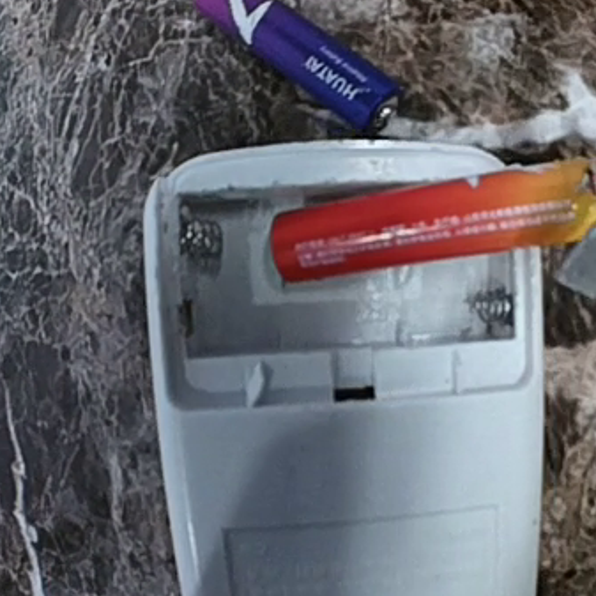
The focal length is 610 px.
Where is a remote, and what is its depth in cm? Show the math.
Location: (354, 492)
Edges: (160, 439), (542, 439)
Size in pixels = 542 - 160 = 382 px
True size ~ 5.2 cm
Distance = focal length * true size / size in pixels = 610 * 5.2 / 382 = 8.3 cm
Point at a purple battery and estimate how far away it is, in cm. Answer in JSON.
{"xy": [301, 52], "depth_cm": 9.0}
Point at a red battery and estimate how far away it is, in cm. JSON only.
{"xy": [423, 227], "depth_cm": 7.6}
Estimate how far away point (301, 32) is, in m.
0.09
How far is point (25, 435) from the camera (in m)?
0.13
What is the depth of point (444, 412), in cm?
7.9
